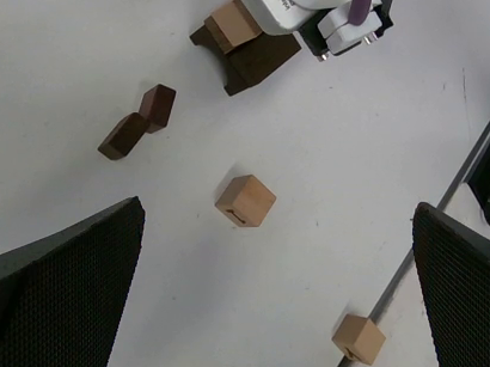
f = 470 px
**Question:** If someone meant to list the small dark brown wooden block at (158, 99) and the tan cube at (245, 201) from right to left but mistakenly went left to right, which would they name first, the tan cube at (245, 201) or the small dark brown wooden block at (158, 99)?
(A) the tan cube (B) the small dark brown wooden block
**Answer:** B

**Question:** To centre the small dark brown wooden block at (158, 99) in a zoomed-in view, which direction should the image itself be dragged, left or right?
(A) left (B) right
**Answer:** B

**Question:** If you index the photo as a matrix with rows counted from the top, does the tan cube at (245, 201) sit in a later row than the small dark brown wooden block at (158, 99)?
(A) yes (B) no
**Answer:** A

